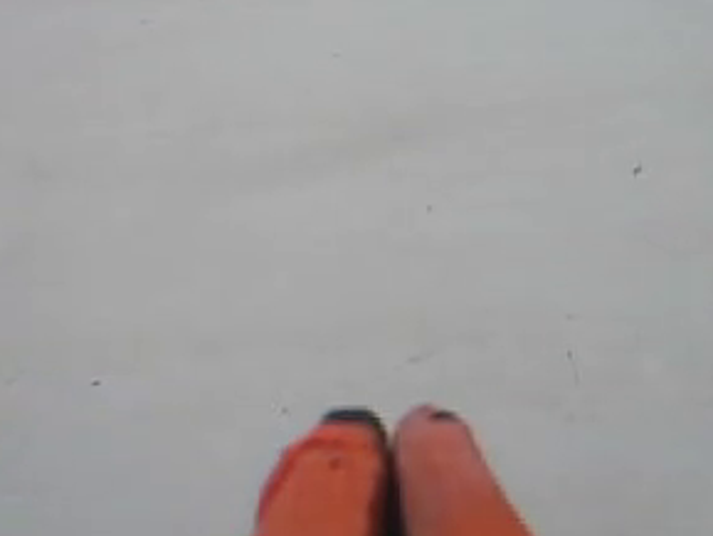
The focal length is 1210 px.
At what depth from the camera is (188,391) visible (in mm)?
398

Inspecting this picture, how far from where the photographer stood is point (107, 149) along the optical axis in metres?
0.53

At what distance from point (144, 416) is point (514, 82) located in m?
0.24

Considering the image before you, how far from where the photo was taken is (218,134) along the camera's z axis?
52.9 centimetres

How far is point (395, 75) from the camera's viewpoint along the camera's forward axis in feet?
1.83

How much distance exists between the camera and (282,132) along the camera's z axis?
20.72 inches

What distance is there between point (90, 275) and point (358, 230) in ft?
0.33

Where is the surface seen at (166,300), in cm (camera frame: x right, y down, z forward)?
(-6.8, 1.1, 43.8)

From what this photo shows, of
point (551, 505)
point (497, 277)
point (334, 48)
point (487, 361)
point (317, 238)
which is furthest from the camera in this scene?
point (334, 48)

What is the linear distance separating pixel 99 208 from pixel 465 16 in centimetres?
21.9

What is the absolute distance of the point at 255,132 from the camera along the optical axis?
528mm

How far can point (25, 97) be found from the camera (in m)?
0.57

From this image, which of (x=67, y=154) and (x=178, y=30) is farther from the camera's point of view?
(x=178, y=30)

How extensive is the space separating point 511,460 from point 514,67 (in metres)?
0.24

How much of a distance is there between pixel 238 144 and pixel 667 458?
0.24 m

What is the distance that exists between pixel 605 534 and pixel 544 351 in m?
0.07

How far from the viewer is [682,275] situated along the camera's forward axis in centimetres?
42.4

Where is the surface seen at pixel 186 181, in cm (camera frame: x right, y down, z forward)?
(-7.0, -3.6, 50.0)

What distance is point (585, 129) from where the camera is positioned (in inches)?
19.96

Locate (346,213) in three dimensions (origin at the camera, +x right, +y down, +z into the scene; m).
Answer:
(-0.004, -0.021, 0.472)

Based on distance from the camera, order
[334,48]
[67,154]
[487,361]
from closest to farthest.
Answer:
[487,361] → [67,154] → [334,48]

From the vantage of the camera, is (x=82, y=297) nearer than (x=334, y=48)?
Yes

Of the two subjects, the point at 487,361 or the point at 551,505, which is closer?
the point at 551,505
